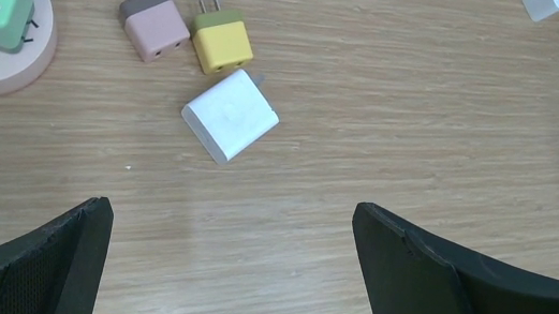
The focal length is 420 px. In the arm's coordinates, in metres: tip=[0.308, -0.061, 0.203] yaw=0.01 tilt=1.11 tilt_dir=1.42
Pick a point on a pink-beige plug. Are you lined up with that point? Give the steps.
Pink-beige plug: pixel (156, 28)
Spot straight below the gripper: (162, 230)
Error right in the image: about -0.013 m
Error up in the image: about 0.151 m
Image right, in the arm's axes = (cos(yaw), sin(yaw)) = (cos(0.01), sin(0.01)) = (1.000, 0.010)
Image up, in the arm's axes = (-sin(yaw), cos(yaw)) = (-0.010, 1.000)
Move = error right * image right + error up * image up = -0.013 * (1.000, 0.010) + 0.151 * (-0.010, 1.000) = (-0.015, 0.151) m
Target = tip + move = (0.308, -0.061) + (-0.015, 0.151) = (0.293, 0.090) m
Distance to move = sqrt((-0.015)^2 + 0.151^2) = 0.152 m
Lined up (within 0.02 m)? 0.152 >= 0.02, so no
